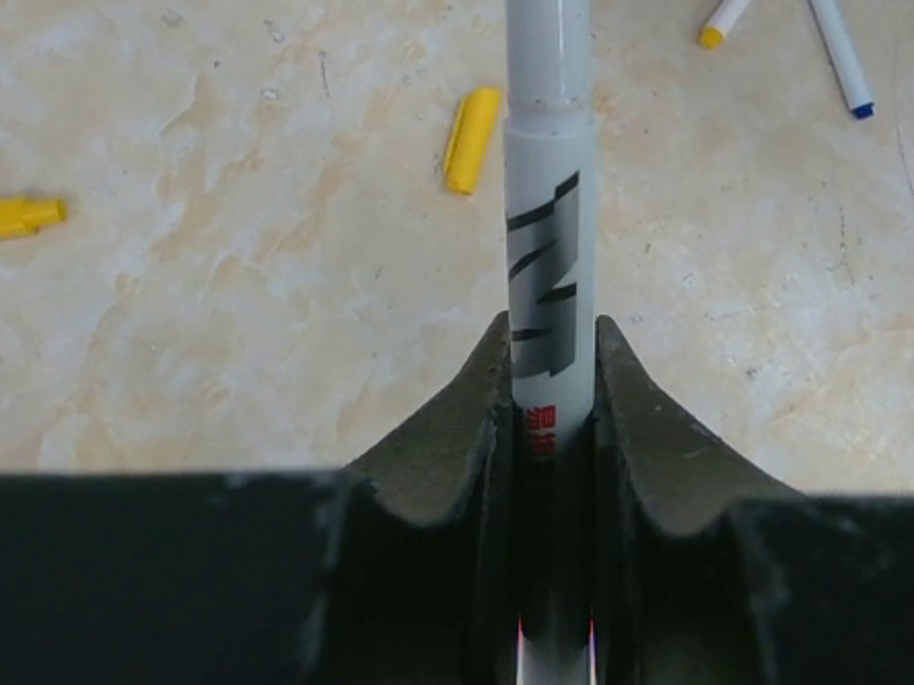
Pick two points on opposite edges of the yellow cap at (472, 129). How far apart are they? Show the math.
Real size ≈ 4.1 cm
Edge pixels: (455, 189), (484, 89)
Size in pixels = sqrt((484 - 455)^2 + (189 - 89)^2) = 104 px
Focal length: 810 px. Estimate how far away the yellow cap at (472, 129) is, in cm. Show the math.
Depth = focal length * real size / size in pixels = 810 * 4.1 / 104 = 31.9 cm
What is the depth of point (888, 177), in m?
0.344
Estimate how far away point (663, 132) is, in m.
0.331
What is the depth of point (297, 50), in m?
0.312
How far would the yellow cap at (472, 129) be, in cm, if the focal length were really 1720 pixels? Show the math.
Depth = focal length * real size / size in pixels = 1720 * 4.1 / 104 = 67.8 cm
